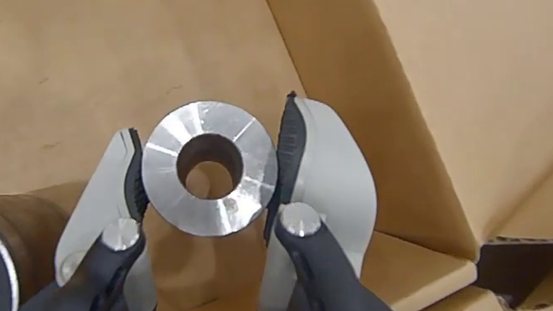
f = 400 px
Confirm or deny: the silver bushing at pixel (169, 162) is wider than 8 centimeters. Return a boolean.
false

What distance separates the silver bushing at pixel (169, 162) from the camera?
11.1 centimeters

